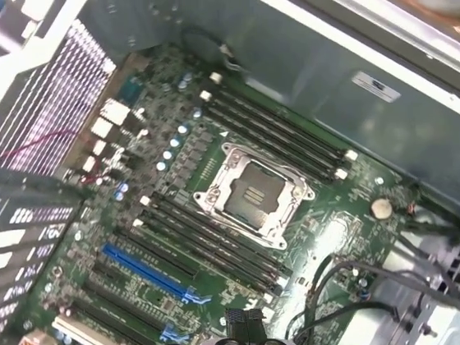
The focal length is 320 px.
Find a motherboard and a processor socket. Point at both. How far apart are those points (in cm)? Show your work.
Motherboard: at (224, 195), depth ≈ 30.9 cm
Processor socket: at (255, 195), depth ≈ 31.5 cm
Difference in the image plane ≈ 3.0 cm
Depth difference = 31.5 - 30.9 = 0.6 cm
Total distance = sqrt(difference in the image plane^2 + depth difference^2) = sqrt(3.0^2 + 0.6^2) = 3.1 cm
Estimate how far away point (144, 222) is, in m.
0.313
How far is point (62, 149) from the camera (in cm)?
27.4
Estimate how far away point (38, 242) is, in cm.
27.9
